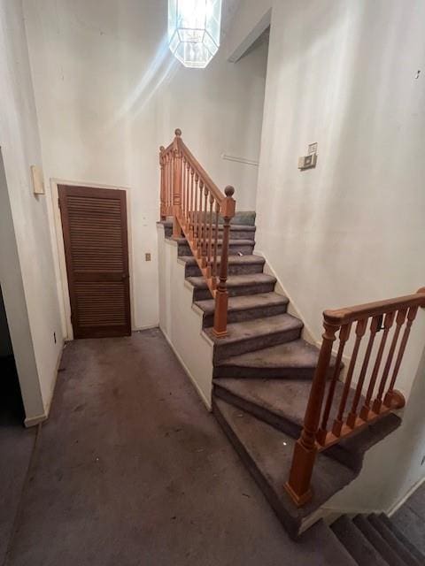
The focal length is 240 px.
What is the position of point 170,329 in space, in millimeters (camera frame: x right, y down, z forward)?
(-544, 601, 3105)

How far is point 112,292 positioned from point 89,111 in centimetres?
208

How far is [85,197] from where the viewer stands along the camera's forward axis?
9.14ft

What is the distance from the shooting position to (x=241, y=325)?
2.28 metres

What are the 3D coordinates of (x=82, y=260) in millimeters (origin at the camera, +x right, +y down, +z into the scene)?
(-1584, -276, 2934)

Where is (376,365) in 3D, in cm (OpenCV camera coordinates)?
(100, 51, 147)

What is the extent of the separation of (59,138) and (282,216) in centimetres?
256

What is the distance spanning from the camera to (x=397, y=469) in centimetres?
181

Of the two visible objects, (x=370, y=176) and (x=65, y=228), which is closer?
(x=370, y=176)

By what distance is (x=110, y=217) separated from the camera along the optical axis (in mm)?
2939

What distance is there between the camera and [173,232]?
281 cm

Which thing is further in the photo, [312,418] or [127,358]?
[127,358]

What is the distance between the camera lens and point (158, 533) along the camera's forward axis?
4.22 ft

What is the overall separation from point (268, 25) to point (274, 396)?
160 inches

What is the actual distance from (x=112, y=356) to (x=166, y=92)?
3.35 m

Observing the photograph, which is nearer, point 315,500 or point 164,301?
point 315,500

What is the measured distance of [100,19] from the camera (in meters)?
2.56

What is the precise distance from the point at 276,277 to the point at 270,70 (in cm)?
229

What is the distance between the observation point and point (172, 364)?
2.77m

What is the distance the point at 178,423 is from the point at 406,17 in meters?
3.23

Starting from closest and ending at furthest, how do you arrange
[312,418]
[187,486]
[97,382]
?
[312,418] < [187,486] < [97,382]

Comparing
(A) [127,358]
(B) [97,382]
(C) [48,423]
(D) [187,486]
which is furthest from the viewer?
(A) [127,358]

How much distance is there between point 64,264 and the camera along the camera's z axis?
9.48 feet
